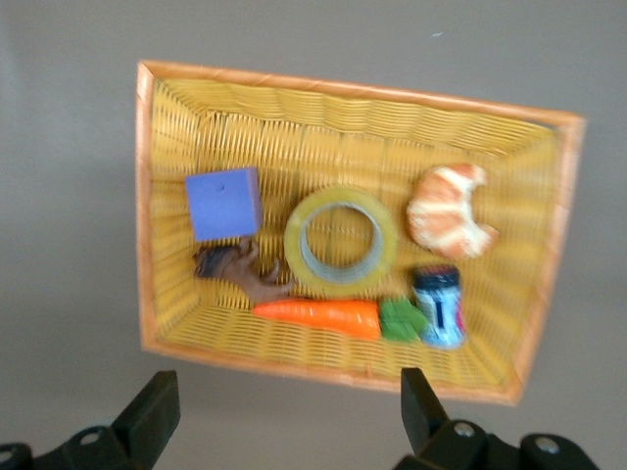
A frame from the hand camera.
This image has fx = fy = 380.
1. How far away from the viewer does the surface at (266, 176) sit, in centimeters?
40.7 cm.
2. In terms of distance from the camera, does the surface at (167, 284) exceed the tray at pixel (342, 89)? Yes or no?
Yes.
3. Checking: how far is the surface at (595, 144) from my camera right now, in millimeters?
386 mm.
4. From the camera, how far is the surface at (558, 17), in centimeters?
36.8 cm.
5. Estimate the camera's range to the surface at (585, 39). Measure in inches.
14.6 in.
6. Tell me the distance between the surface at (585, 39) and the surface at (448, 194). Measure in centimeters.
20.7 cm.
